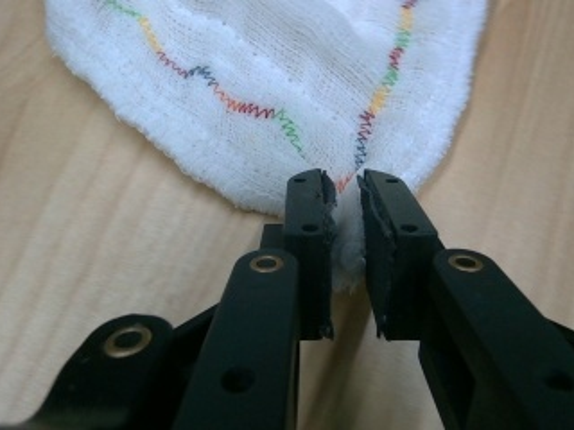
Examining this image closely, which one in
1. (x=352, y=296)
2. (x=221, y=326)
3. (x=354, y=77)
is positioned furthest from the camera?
(x=354, y=77)

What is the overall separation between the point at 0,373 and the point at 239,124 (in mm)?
87

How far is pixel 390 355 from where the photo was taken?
0.098 metres

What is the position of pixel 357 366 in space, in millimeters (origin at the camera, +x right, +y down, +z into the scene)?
(18, 38, 98)

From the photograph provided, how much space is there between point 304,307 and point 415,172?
2.09 inches

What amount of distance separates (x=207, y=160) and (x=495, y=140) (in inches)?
3.65

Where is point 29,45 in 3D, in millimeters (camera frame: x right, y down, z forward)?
(-90, -60, 143)

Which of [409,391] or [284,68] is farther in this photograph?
[284,68]

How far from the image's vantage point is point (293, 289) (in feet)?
0.218

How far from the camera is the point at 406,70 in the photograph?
12.5cm

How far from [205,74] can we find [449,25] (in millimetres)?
87

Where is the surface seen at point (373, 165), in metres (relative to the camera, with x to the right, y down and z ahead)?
(0.024, -0.014, 0.108)

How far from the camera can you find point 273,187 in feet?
0.347

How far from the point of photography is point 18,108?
13.2 centimetres

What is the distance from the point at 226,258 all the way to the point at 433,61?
0.305ft

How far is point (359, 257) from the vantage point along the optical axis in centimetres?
9.7

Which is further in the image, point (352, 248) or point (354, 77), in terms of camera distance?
point (354, 77)

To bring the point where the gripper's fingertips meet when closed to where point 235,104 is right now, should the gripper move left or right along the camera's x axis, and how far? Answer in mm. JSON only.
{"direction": "left", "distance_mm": 33}

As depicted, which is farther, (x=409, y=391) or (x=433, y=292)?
(x=409, y=391)

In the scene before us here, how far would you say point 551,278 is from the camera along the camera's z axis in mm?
105

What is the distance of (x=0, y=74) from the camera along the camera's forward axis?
5.43 inches

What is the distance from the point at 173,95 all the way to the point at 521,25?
0.438 feet

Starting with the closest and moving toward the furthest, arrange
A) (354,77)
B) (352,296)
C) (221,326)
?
(221,326), (352,296), (354,77)

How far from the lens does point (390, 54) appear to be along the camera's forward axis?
0.128 metres

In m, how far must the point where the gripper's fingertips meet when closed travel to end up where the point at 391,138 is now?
0.027

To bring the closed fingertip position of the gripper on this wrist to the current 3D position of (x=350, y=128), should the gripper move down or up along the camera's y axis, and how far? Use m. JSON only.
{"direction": "up", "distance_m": 0.028}

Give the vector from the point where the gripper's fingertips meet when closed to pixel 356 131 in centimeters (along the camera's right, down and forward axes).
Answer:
(0.2, -2.7, 0.3)
